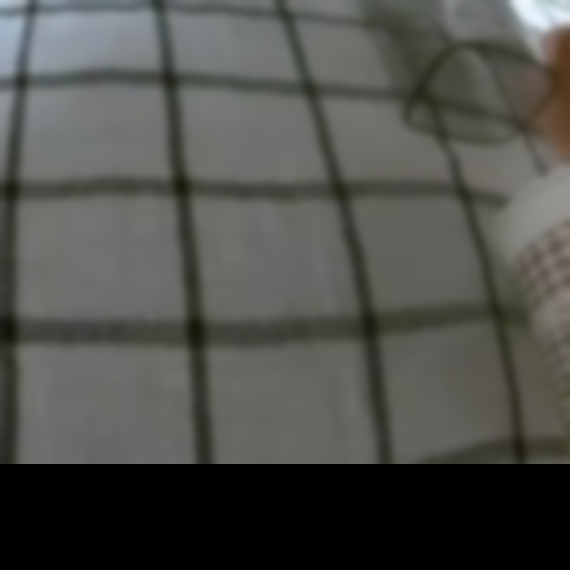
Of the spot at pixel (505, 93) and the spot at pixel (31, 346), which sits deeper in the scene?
the spot at pixel (505, 93)
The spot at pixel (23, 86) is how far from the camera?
about 0.189 m
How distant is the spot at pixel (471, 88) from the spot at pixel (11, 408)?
about 0.256 m
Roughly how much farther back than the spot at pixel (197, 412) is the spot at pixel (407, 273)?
about 0.043 m
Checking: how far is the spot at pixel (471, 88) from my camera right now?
about 0.256 m
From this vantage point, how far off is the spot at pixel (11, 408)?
about 0.131 m
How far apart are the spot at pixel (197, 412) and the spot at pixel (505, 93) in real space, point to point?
about 0.235 m
